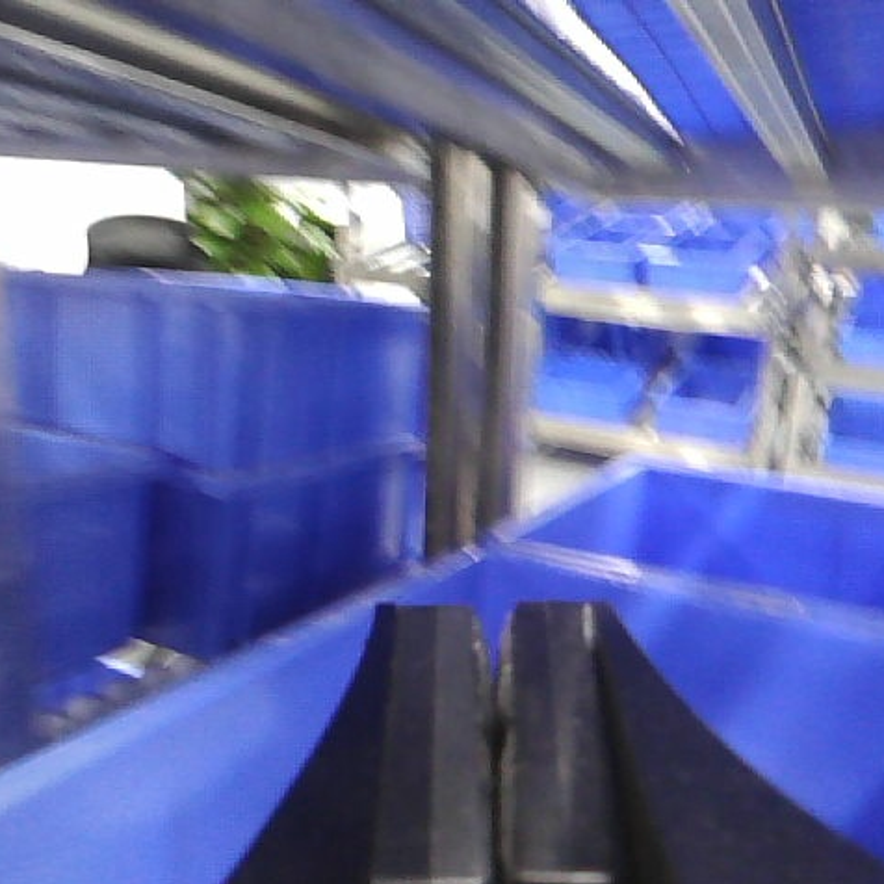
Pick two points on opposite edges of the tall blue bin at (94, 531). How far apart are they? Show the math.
Physical span ≈ 17.7 cm
Opposite edges: (86, 438), (105, 651)
Span in pixels = √((105 − 86)² + (651 − 438)²) = 214 px
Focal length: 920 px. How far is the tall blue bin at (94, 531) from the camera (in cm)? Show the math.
Distance from the camera = focal length × physical span ÷ span in pixels = 920 × 17.7 ÷ 214 = 76.1 cm
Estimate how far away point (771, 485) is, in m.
1.01
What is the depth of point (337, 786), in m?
0.08
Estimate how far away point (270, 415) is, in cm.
82.2
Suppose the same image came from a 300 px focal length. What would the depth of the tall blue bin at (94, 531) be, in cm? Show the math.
Distance from the camera = focal length × physical span ÷ span in pixels = 300 × 17.7 ÷ 214 = 24.8 cm
